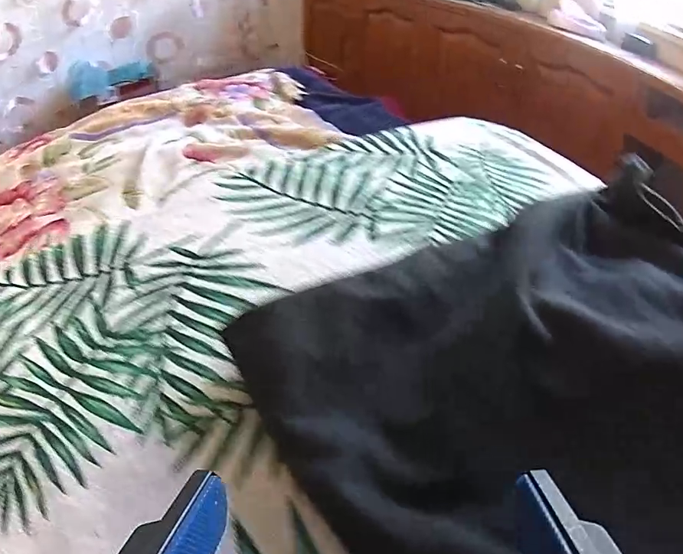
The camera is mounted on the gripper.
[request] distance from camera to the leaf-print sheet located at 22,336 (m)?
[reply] about 0.18 m
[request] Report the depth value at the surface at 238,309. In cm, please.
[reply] about 19 cm
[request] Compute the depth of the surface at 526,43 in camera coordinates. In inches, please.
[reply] about 44 in
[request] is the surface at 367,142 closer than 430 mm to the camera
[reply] yes
